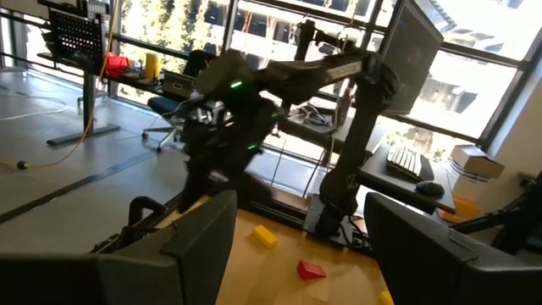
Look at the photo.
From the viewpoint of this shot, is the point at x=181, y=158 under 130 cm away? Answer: No
